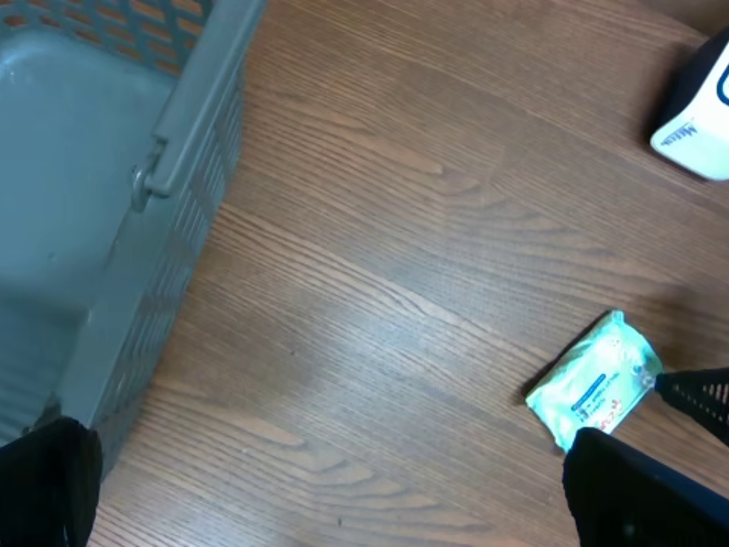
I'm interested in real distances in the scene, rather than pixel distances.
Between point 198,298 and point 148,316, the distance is 13.8 centimeters.
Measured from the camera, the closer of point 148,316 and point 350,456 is point 148,316.
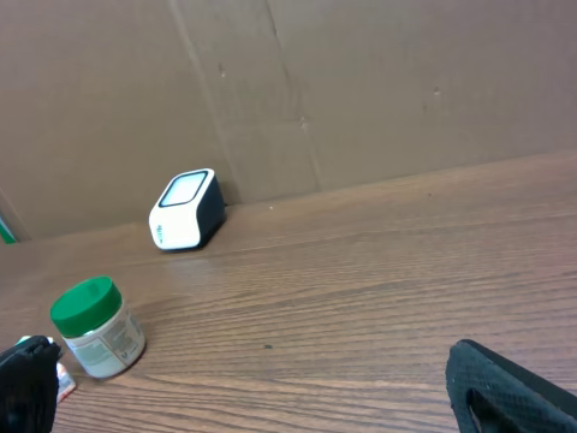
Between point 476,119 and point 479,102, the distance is 2.3 centimeters.
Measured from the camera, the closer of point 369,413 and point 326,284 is point 369,413.
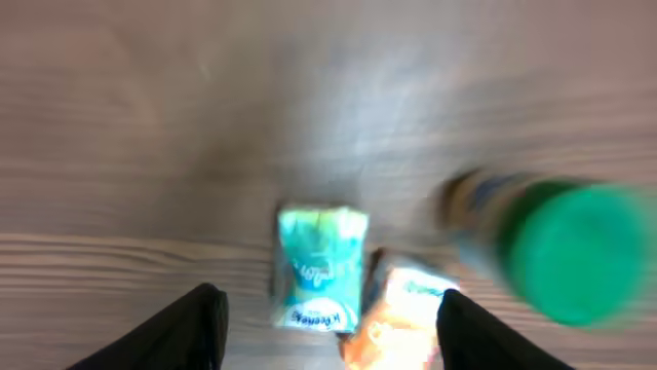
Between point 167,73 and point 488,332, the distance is 21.0 centimeters.
